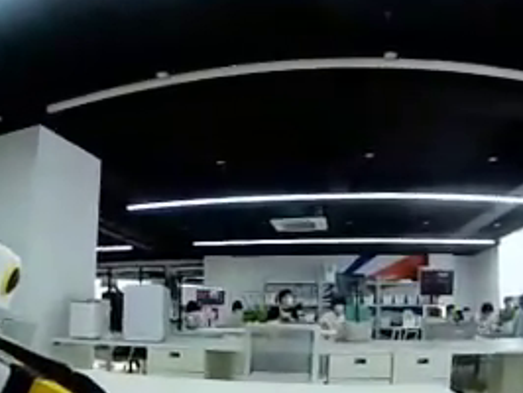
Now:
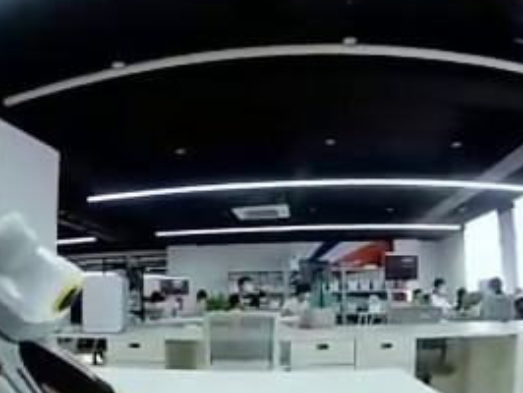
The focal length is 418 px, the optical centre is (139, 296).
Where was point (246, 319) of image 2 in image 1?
[285, 331]
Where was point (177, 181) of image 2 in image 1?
[216, 192]
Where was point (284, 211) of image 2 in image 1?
[321, 223]
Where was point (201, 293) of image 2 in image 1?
[237, 304]
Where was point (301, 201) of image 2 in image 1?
[338, 214]
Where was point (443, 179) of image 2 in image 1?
[478, 194]
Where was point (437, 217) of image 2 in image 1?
[472, 231]
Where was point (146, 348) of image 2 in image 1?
[186, 358]
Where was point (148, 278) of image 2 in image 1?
[185, 287]
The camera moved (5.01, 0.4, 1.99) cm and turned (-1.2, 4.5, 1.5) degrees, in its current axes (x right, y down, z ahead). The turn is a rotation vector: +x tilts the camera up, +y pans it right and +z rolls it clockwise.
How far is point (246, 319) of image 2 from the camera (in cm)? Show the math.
Match in image 1: (285, 331)
Lens distortion: too large to triangulate
Estimated depth ≈ 233.2 cm
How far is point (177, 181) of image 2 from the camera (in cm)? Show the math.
Match in image 1: (216, 192)
Lens distortion: small
With the camera's turn undone = (216, 192) rotated by (1.2, -4.5, -1.5) degrees = (180, 182)
Disparity in x = 180 − 177 = 3 px, too small to triangulate
Estimated depth ≈ 506.8 cm
